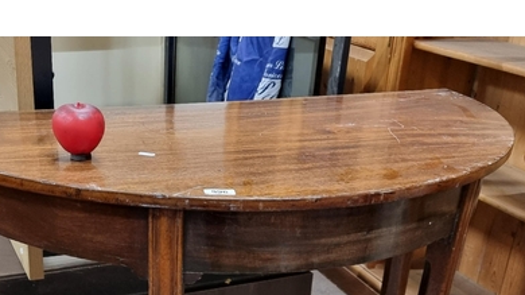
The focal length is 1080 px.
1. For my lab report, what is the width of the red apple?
approx. 0.09 metres
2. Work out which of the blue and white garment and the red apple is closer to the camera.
the red apple
